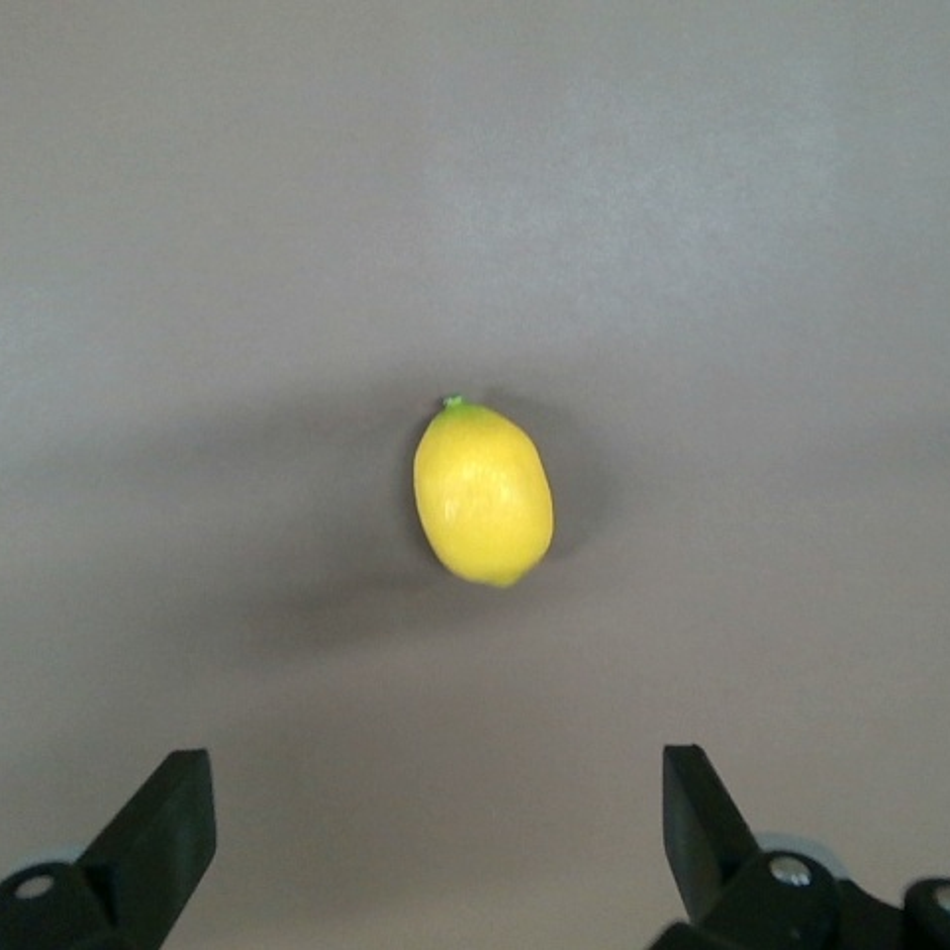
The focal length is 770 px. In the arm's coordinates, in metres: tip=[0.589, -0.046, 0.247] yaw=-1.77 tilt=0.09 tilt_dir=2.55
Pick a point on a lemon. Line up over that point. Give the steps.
Lemon: at (485, 493)
Going straight down, the gripper lands at: (475, 531)
Offset right in the picture ≈ 0.005 m
Offset up in the picture ≈ 0.017 m
Picture right, in the arm's axes = (cos(yaw), sin(yaw)) = (cos(-1.77), sin(-1.77)) = (-0.198, -0.980)
Picture up, in the arm's axes = (-sin(yaw), cos(yaw)) = (0.980, -0.198)
Move = offset right * picture right + offset up * picture up = 0.005 * (-0.198, -0.980) + 0.017 * (0.980, -0.198) = (0.016, -0.008) m
Target = tip + move = (0.589, -0.046) + (0.016, -0.008) = (0.605, -0.054) m
Distance to move = sqrt(0.016^2 + (-0.008)^2) = 0.018 m
Lined up before the move (within 0.02 m)? 0.018 < 0.02, so yes
